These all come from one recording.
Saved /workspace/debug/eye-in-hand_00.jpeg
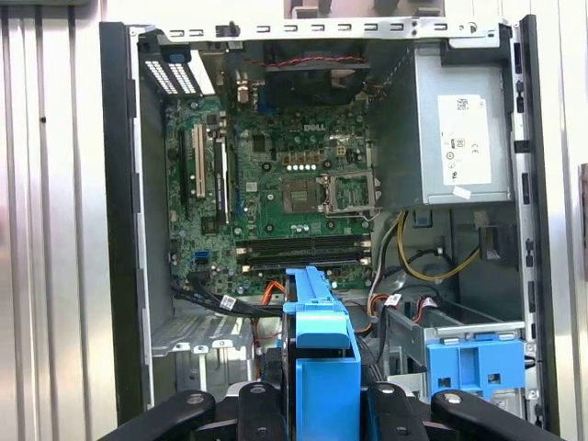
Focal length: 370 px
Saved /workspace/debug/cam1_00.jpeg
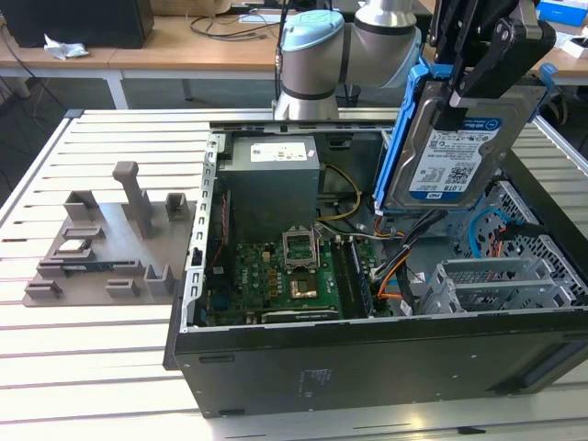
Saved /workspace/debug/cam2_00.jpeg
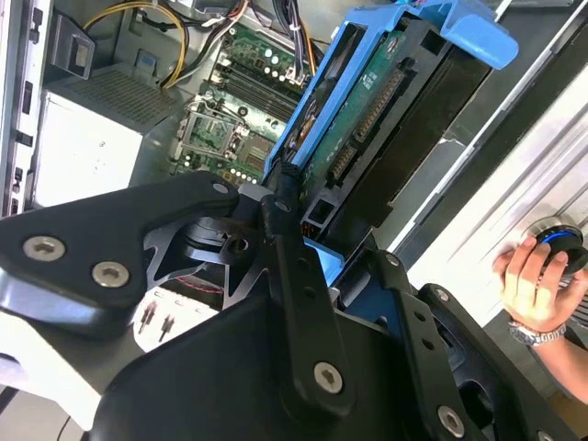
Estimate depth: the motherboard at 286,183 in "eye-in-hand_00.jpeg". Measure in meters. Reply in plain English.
Estimated at 0.445 metres.
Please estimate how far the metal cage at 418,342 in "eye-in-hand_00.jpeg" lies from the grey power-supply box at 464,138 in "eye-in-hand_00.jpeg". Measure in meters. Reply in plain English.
It comes to 0.183 metres.
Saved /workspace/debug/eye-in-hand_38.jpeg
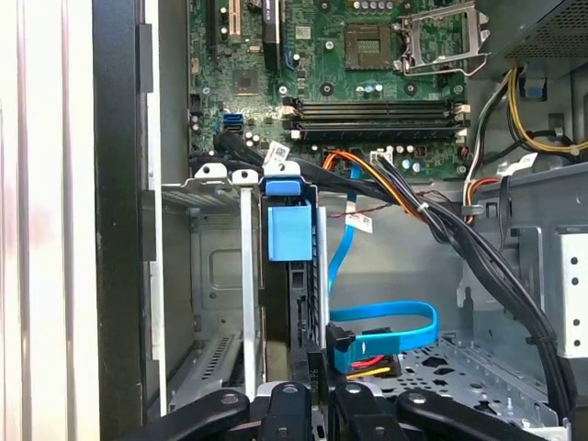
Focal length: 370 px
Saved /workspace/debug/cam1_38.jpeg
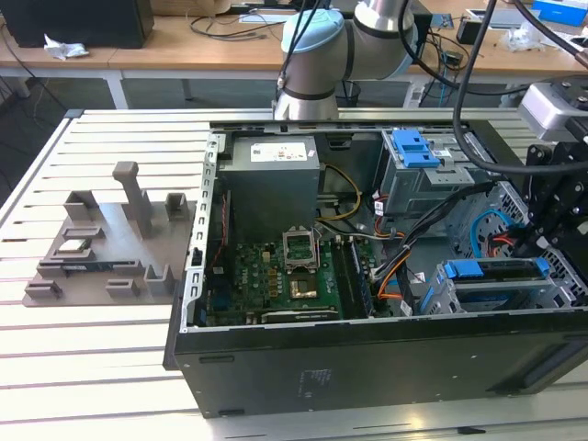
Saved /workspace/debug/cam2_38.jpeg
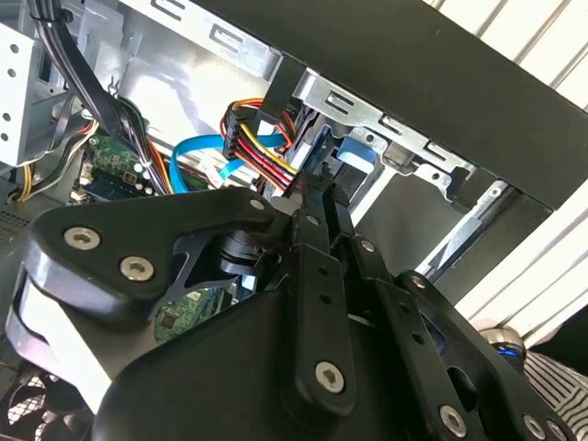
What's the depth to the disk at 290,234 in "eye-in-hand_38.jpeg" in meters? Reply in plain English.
I'd estimate 0.175 metres.
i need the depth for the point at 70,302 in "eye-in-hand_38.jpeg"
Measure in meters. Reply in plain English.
Around 0.326 metres.
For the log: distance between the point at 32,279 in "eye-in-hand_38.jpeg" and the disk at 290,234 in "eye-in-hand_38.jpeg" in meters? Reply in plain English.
About 0.280 metres apart.
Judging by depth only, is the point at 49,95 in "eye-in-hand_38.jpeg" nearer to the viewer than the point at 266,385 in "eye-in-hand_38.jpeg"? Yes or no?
no
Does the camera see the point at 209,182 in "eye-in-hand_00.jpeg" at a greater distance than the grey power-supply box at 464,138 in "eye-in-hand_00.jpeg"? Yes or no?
yes
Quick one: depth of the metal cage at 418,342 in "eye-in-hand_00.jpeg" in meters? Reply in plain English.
The metal cage at 418,342 in "eye-in-hand_00.jpeg" sits about 0.318 metres away.
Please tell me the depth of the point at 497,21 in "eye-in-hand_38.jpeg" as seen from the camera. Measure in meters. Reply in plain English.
That's 0.286 metres.
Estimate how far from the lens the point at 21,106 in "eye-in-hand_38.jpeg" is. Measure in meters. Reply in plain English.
Approximately 0.328 metres.
